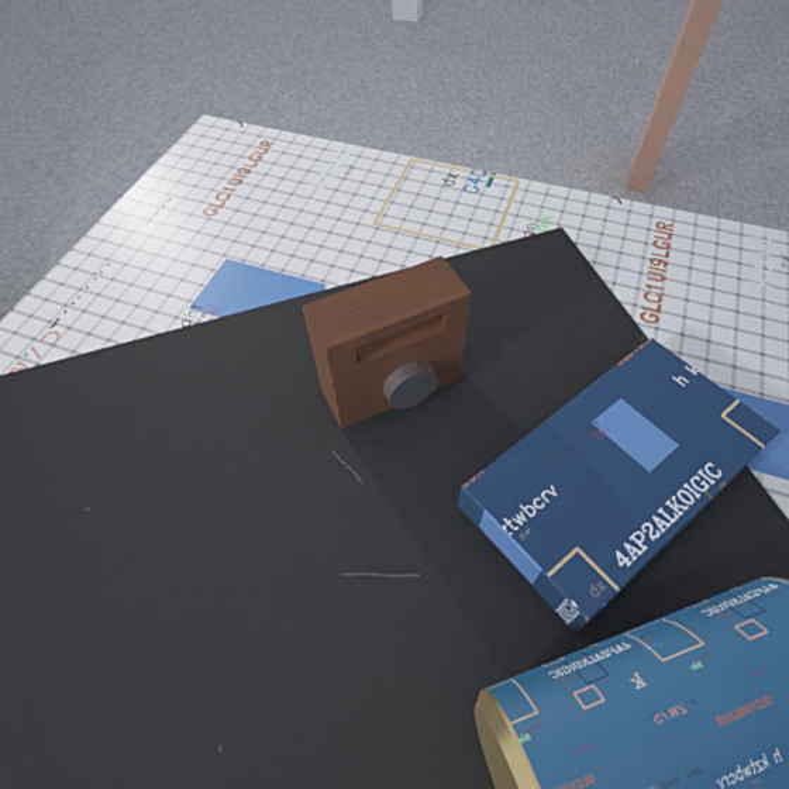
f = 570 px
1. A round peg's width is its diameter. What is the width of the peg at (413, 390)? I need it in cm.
2.7
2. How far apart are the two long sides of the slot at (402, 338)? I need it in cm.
1.3
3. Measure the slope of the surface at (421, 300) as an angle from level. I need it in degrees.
0
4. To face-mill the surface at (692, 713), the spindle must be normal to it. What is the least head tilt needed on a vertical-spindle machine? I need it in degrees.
8
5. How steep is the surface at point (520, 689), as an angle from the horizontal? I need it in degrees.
59
